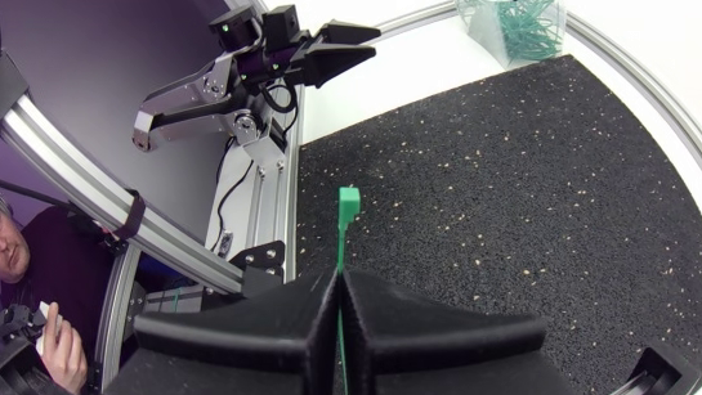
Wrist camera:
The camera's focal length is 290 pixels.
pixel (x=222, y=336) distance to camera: 0.037 m
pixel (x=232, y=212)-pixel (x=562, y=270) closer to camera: pixel (x=562, y=270)
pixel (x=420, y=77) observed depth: 0.550 m
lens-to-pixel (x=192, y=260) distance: 0.262 m
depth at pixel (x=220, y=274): 0.296 m
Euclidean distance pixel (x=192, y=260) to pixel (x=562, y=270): 0.391 m
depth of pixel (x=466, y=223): 0.335 m
